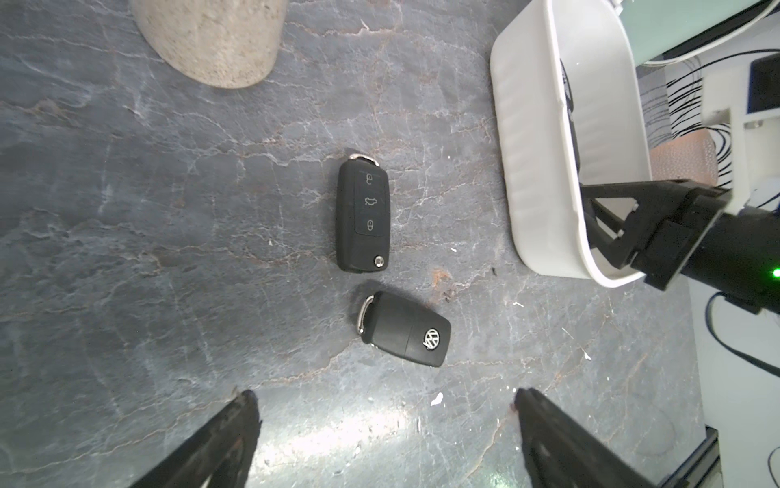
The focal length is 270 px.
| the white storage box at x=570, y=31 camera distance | 28.1 cm |
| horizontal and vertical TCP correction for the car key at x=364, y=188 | 1.4 cm left; 4.3 cm up |
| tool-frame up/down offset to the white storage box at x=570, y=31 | 14.7 cm up |
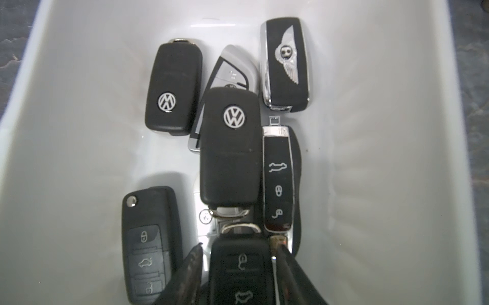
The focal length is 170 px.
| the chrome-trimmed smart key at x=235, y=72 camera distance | 12.1 cm |
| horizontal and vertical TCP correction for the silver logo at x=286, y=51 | 3.0 cm right; 9.3 cm up |
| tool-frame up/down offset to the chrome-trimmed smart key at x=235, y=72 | 8.0 cm up |
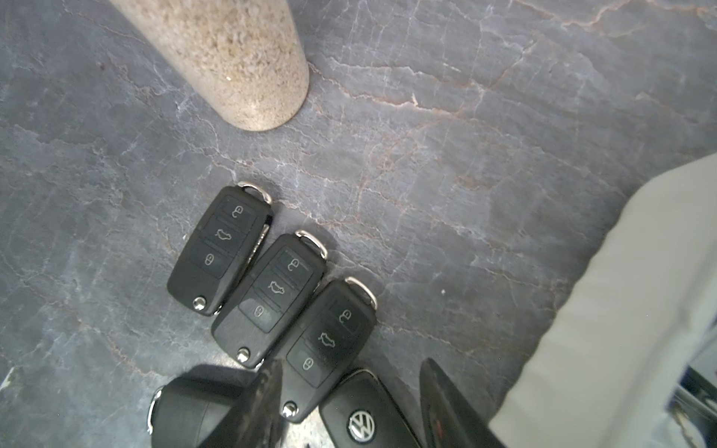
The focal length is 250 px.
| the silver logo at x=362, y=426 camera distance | 11.6 cm |
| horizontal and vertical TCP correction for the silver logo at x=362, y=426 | 0.5 cm right; 4.3 cm down |
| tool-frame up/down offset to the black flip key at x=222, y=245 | 2.0 cm up |
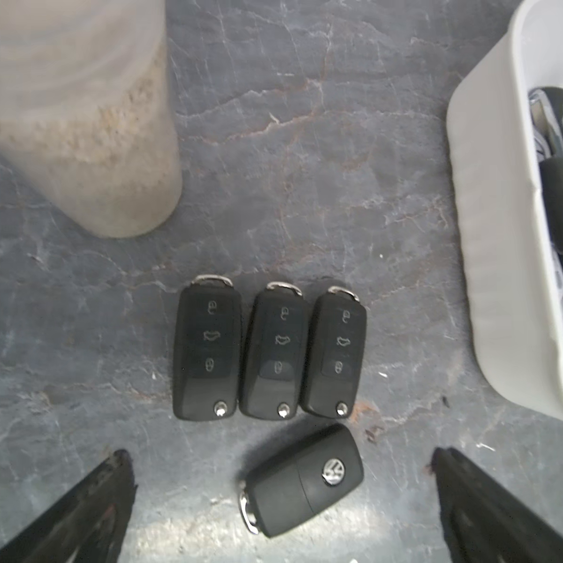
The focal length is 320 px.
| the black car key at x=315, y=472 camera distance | 16.6 cm |
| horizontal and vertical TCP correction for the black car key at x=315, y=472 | 1.7 cm right; 6.9 cm down |
